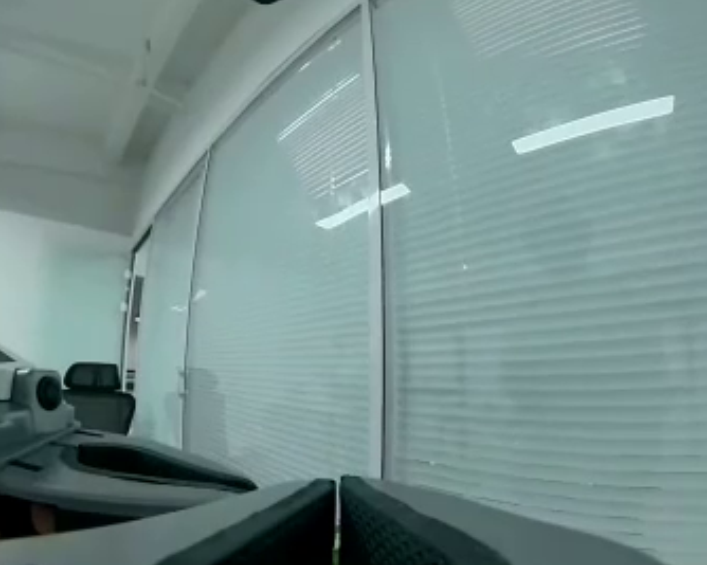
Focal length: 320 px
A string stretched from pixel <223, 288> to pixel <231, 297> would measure 3.4 inches.
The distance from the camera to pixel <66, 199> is 100.3 inches.
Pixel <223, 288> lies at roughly 45.7 inches from the camera.
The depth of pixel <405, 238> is 25.5 inches.
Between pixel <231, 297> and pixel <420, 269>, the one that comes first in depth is pixel <420, 269>.
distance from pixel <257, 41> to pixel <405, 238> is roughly 62.3 inches
